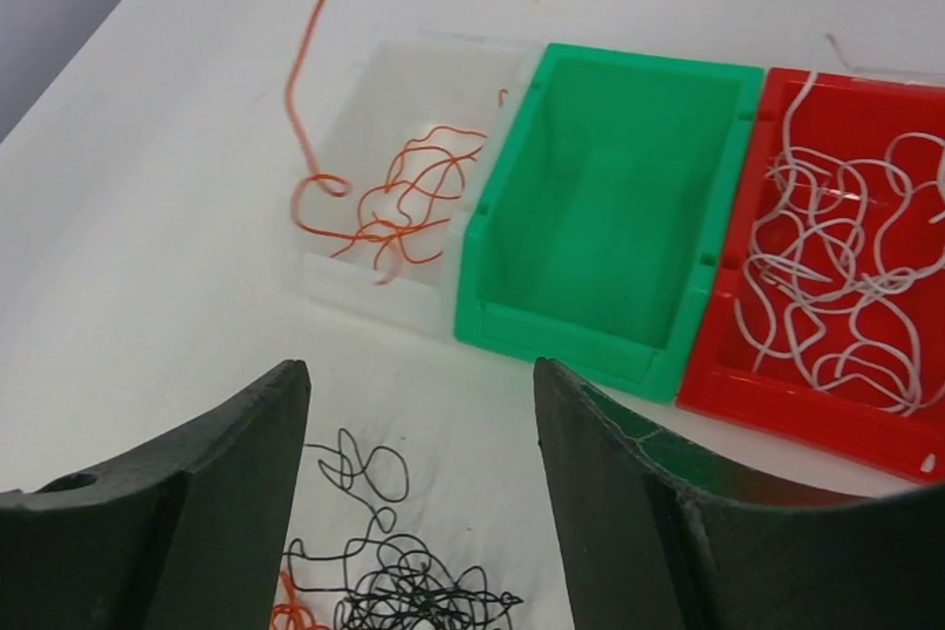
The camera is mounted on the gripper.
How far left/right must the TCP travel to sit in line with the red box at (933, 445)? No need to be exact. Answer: Right: 0.22 meters.
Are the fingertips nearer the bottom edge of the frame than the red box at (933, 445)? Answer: No.
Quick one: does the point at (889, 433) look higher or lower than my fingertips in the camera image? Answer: Lower.
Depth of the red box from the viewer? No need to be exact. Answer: 0.25 meters.
